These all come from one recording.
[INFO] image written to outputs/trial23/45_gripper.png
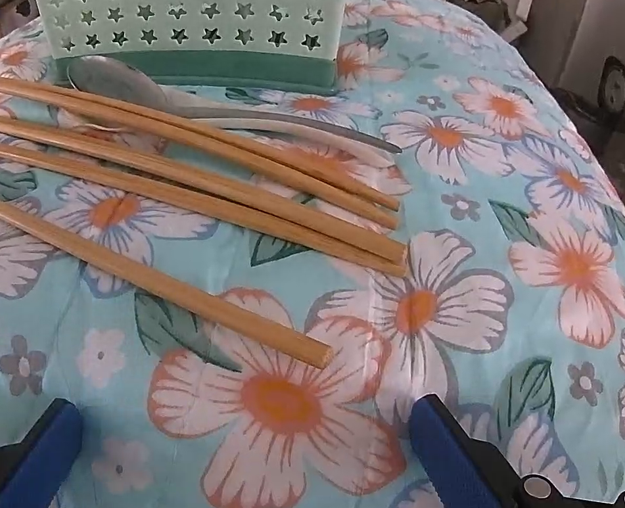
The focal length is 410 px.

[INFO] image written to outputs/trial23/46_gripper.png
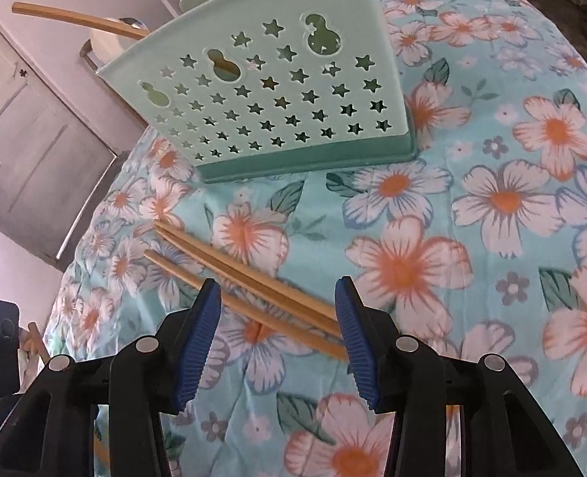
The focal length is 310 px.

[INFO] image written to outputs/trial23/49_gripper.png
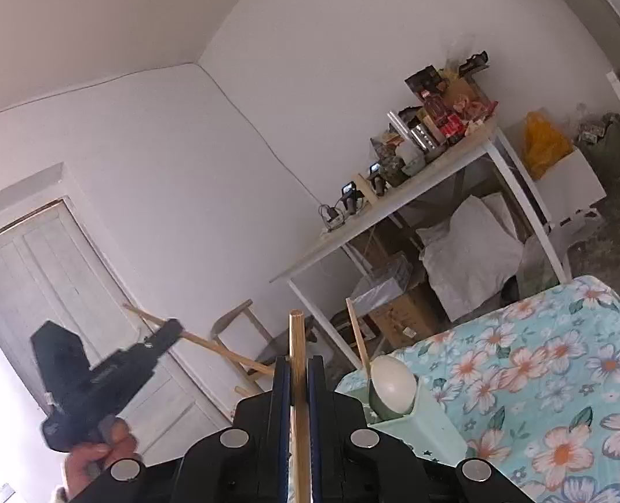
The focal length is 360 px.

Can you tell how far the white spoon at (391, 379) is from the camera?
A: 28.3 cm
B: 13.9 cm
A

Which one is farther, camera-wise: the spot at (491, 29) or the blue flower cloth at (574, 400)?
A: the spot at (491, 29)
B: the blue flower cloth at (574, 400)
A

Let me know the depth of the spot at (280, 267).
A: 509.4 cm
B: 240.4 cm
B

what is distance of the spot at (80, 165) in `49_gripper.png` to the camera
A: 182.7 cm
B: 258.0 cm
A

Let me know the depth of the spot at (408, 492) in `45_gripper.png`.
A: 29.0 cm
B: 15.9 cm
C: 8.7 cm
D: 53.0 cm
C

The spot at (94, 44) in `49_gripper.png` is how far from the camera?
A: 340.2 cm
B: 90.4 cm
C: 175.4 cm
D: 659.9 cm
C

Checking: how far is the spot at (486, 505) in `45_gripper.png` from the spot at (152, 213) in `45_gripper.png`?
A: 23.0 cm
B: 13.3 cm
B

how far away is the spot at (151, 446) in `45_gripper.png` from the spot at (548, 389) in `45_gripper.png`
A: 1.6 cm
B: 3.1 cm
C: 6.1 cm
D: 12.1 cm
D

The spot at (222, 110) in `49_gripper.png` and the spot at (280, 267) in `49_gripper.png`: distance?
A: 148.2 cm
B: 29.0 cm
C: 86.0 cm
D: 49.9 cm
A

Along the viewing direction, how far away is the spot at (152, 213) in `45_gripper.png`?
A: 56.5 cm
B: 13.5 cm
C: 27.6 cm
B

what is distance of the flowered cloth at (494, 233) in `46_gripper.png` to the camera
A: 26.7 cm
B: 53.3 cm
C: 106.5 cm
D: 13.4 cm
D

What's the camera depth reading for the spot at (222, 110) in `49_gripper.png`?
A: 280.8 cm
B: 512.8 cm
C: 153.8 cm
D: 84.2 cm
A

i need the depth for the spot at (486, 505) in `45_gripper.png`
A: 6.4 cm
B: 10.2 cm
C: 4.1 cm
A

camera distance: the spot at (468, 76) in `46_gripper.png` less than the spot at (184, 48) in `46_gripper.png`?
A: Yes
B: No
B

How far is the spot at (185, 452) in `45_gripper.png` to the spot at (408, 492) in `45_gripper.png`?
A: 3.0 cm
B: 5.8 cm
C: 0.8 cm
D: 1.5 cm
B

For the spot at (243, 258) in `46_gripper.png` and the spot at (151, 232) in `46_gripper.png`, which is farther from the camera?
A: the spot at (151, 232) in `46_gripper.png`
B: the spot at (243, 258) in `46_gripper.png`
A

